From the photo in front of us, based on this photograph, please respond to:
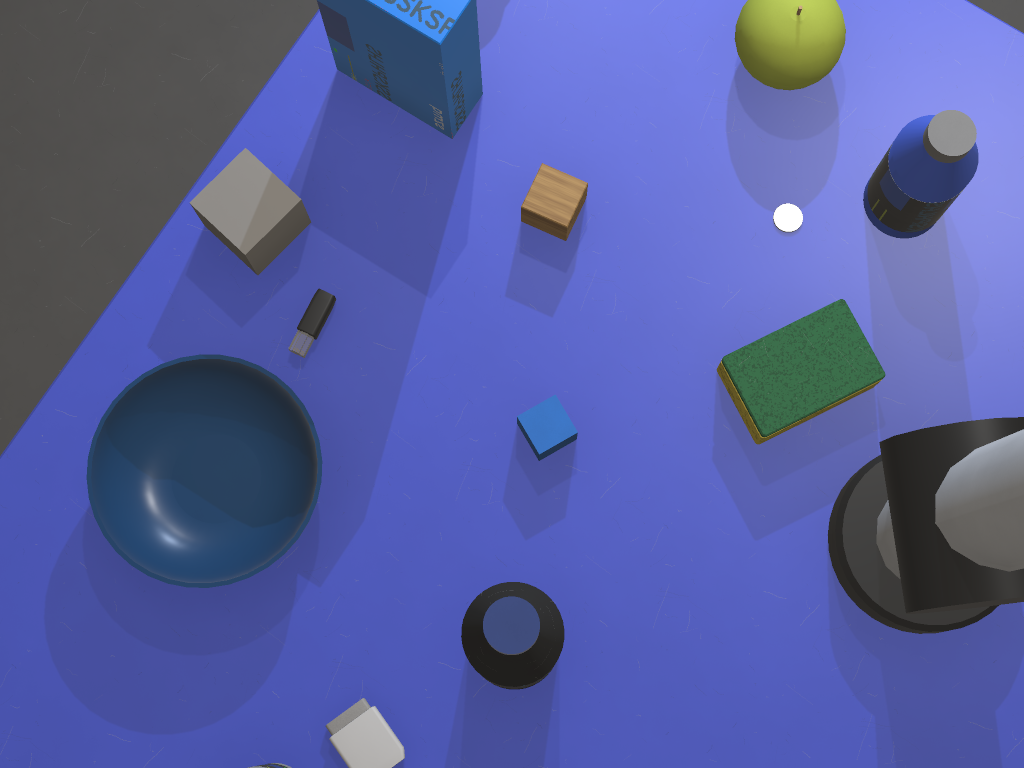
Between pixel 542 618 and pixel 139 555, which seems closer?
pixel 542 618

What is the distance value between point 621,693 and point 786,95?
432 mm

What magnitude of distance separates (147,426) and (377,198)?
0.223 meters

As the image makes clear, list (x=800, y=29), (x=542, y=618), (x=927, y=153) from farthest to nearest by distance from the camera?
(x=800, y=29), (x=927, y=153), (x=542, y=618)

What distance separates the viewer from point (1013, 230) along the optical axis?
3.763ft

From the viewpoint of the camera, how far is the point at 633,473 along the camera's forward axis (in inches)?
43.94

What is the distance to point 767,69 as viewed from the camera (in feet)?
3.680

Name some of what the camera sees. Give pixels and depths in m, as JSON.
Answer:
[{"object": "block", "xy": [554, 202], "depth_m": 1.118}, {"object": "cube", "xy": [251, 211], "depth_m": 1.099}]

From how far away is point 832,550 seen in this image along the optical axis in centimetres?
108.8

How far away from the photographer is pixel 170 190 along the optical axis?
6.968 ft

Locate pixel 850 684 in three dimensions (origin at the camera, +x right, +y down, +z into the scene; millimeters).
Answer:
(222, 197, 1087)

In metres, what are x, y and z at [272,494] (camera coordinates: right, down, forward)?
(-0.161, 0.074, 1.110)

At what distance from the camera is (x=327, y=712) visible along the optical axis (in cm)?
108.7

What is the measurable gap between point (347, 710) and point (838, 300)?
1.383ft

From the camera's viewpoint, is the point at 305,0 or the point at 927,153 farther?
the point at 305,0

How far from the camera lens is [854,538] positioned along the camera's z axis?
107.1cm

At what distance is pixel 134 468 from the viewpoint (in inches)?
43.59

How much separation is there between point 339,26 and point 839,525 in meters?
0.460
